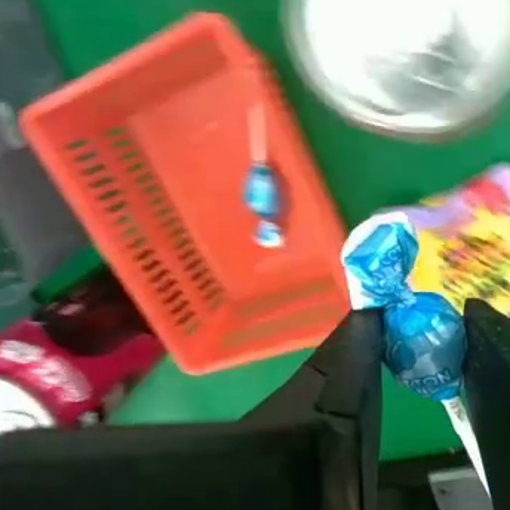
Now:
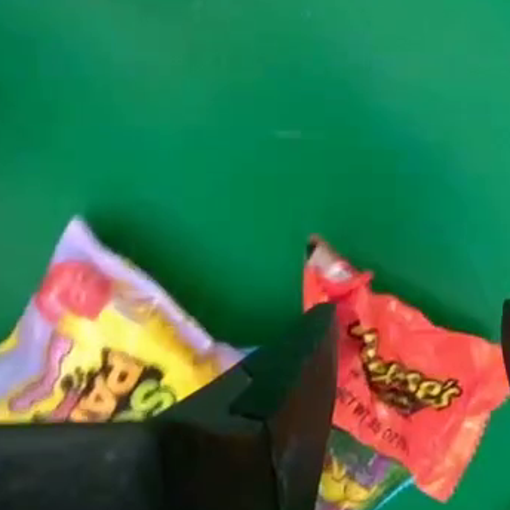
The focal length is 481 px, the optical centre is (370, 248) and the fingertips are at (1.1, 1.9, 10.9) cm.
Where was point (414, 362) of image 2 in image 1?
out of view
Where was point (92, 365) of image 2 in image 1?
[484, 238]
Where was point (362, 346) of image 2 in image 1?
out of view
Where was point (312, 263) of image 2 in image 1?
out of view
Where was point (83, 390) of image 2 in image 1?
[473, 246]
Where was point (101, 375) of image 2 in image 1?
[487, 245]
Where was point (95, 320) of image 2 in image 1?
[494, 217]
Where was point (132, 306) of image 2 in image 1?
out of view
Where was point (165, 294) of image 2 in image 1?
out of view
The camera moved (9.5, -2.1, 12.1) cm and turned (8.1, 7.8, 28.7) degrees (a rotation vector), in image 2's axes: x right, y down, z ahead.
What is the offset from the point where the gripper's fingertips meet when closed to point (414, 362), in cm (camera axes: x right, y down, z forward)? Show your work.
Match in image 1: out of view, so can't triangulate
Depth by eye: about 14.0 cm
Right of the camera = (x - centre x) * depth / focal length = (414 - 370) * 14.0 / 481 = 1.3 cm
Down from the camera = (y - centre y) * depth / focal length = (362 - 248) * 14.0 / 481 = 3.3 cm
Offset = (right, down, depth) - fingertips = (1.3, 3.3, 14.0) - (1.1, 1.9, 10.9) = (0.2, 1.4, 3.1) cm
Would closing now pinch that exact spot? no
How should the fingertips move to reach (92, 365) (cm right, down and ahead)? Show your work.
Match in image 1: (484, 238)
Lens distortion: small
With the camera's turn undone = (484, 238) rotated by (-8.1, -7.8, -28.7) degrees = (417, 266)
Shift in x = 417 - 92 = 325 px
Pixels from centre = 417 - 370 = 47 px
Depth = (focal length * move right - pixels from centre * move ahead) / shift = (481 * 9.5 - 47 * 12.1) / 325 = (4569.5 - 568.7) / 325 = 4000.8 / 325 = 12.3 cm
Right of the camera = (x - centre x) * depth / focal length = (92 - 370) * 12.3 / 481 = -7.1 cm
Down from the camera = (y - centre y) * depth / focal length = (365 - 248) * 12.3 / 481 = 3.0 cm
Offset = (right, down, depth) - fingertips = (-7.1, 3.0, 12.3) - (1.1, 1.9, 10.9) = (-8.2, 1.1, 1.4) cm
Would closing now pinch that exact spot? no
